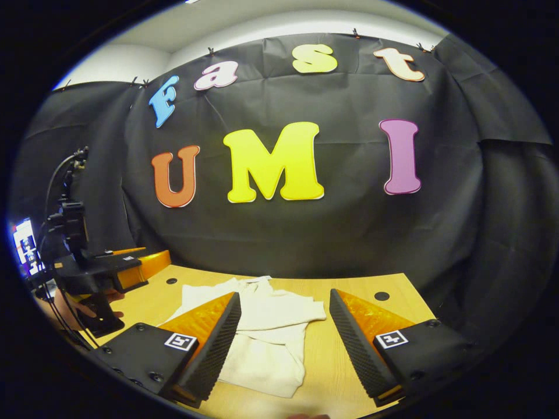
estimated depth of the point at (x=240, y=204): 28 inches
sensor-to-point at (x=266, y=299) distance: 22 inches
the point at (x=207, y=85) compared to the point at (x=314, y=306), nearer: The point at (x=314, y=306)
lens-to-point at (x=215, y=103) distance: 26 inches
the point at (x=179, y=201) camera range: 31 inches
